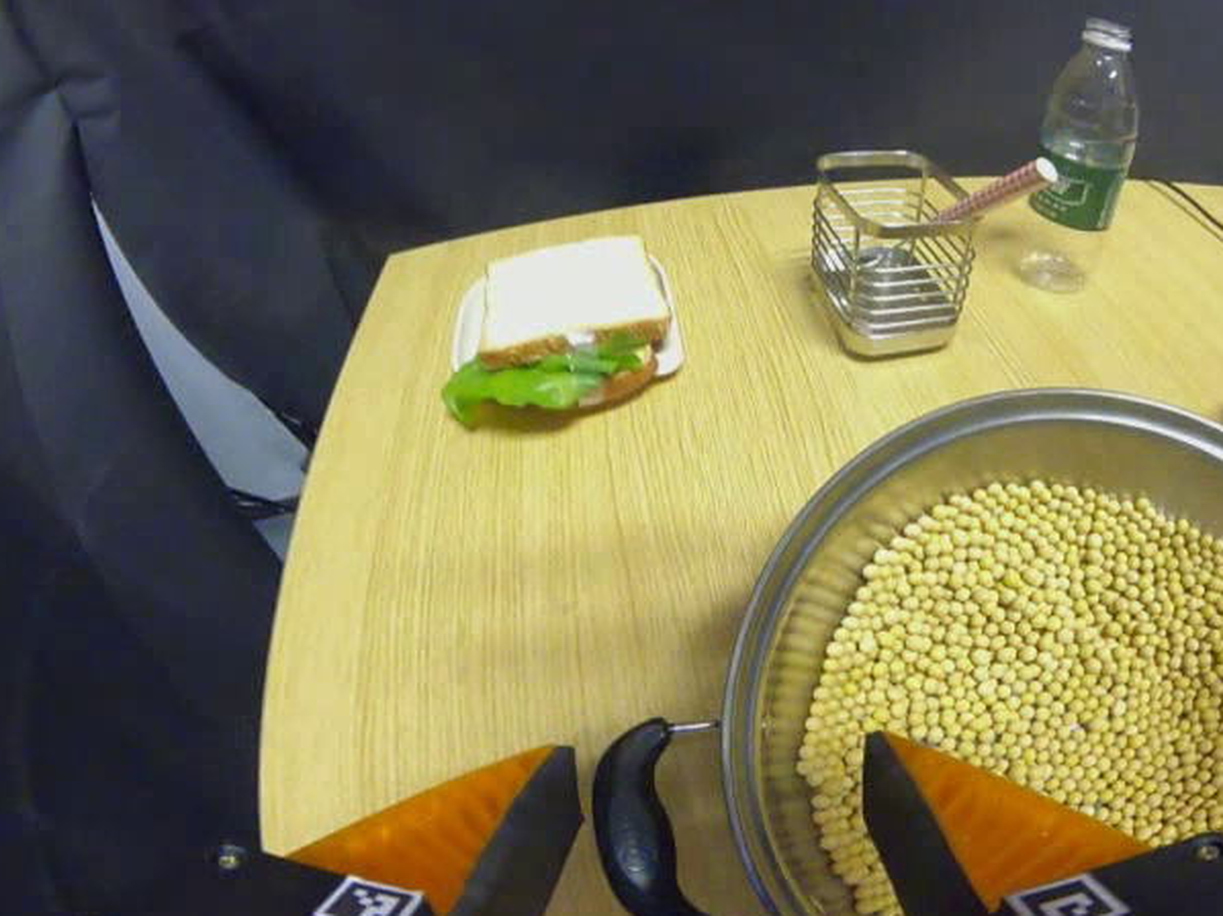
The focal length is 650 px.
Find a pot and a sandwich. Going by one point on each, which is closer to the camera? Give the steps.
Pot: pixel (1105, 440), depth ≈ 23.5 cm
Sandwich: pixel (577, 317), depth ≈ 33.6 cm
Depths: 23.5 < 33.6
Answer: pot
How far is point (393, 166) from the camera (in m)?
0.48
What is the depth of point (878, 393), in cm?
35.4
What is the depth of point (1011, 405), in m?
0.24
